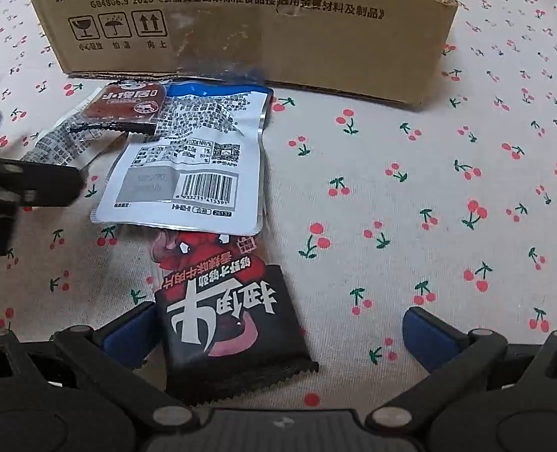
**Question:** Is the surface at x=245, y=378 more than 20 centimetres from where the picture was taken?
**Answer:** no

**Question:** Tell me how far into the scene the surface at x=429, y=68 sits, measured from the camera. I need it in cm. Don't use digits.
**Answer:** eighteen centimetres

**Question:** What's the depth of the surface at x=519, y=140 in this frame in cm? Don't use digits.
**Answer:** twenty centimetres

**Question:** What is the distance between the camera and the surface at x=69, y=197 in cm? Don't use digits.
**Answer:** fifteen centimetres

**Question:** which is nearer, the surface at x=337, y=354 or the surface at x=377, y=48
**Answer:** the surface at x=337, y=354

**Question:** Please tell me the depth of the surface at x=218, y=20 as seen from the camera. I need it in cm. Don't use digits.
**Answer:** eighteen centimetres

